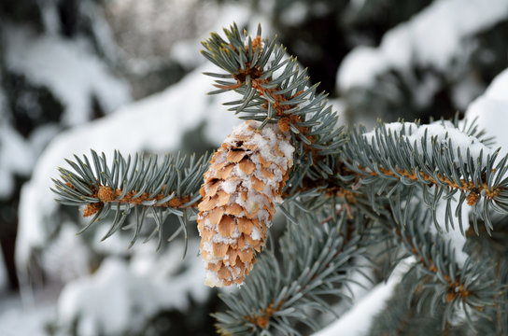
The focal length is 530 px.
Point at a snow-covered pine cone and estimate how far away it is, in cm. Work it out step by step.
Position in the image: (242, 199)
Edge pixels: (216, 285), (262, 128)
Span in the image = sqrt((262 - 216)^2 + (285 - 128)^2) = 164 px
True span ≈ 7.7 cm
Distance from the camera = focal length * true span / span in the image = 530 * 7.7 / 164 = 24.9 cm
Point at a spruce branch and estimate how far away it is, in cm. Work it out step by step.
Position in the image: (276, 97)
Edge pixels: (217, 34), (332, 172)
Span in the image = sqrt((332 - 217)^2 + (172 - 34)^2) = 180 px
True span ≈ 8.5 cm
Distance from the camera = focal length * true span / span in the image = 530 * 8.5 / 180 = 25.0 cm
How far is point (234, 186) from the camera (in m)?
0.249
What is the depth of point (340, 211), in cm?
33.1
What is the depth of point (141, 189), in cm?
26.7
